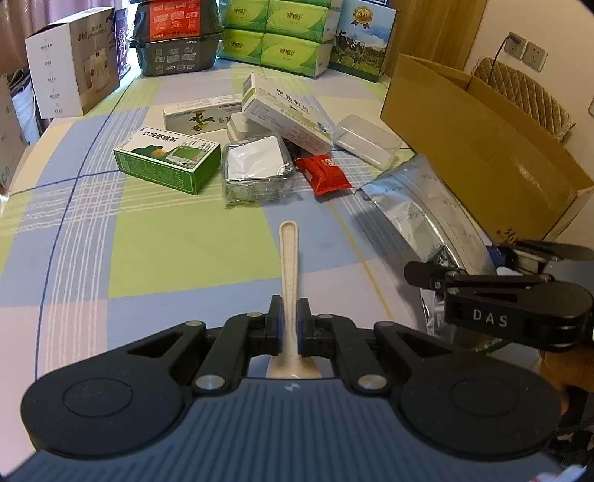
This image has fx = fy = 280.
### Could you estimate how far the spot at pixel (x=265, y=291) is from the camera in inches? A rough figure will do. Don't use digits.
eight inches

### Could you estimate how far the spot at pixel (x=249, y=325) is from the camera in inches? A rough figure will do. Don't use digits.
four inches

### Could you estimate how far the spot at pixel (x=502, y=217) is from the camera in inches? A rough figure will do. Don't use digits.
ten inches

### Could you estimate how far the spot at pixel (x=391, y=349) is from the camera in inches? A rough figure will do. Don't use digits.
three inches

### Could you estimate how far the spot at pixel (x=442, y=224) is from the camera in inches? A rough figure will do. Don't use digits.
seven inches

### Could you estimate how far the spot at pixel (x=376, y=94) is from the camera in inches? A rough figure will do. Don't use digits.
twenty-one inches

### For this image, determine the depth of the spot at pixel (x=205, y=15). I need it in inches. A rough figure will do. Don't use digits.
sixteen inches

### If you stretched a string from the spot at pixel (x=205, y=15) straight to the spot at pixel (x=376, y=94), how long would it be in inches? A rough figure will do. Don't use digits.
sixteen inches

